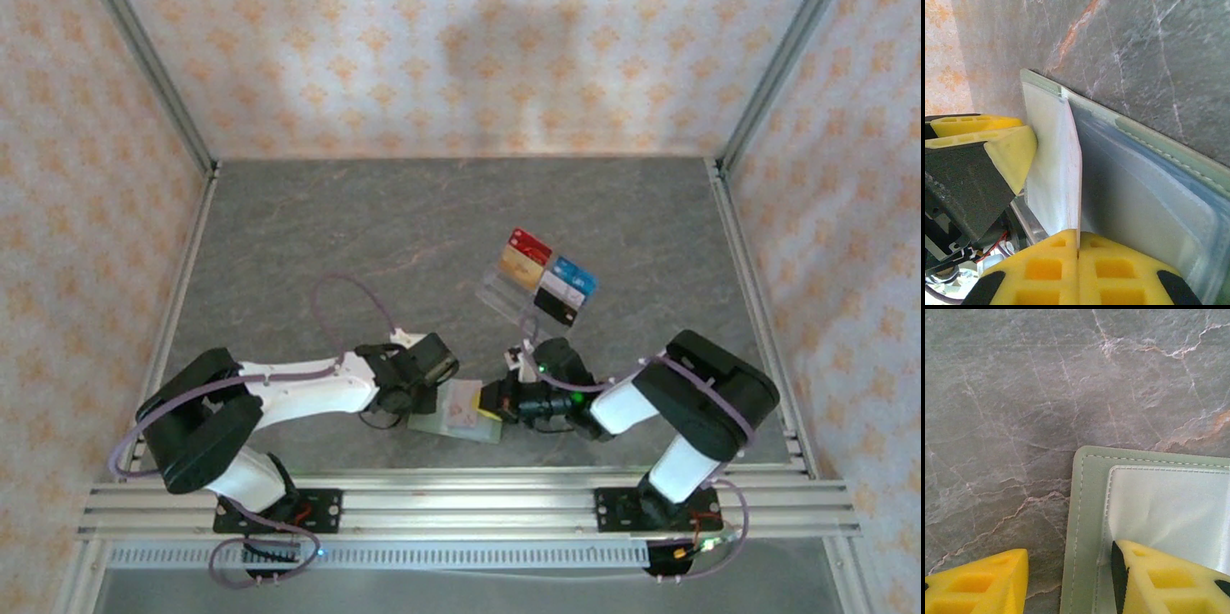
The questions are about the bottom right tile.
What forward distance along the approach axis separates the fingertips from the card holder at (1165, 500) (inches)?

Approx. 0.4 in.

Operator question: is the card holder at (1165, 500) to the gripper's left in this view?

No.

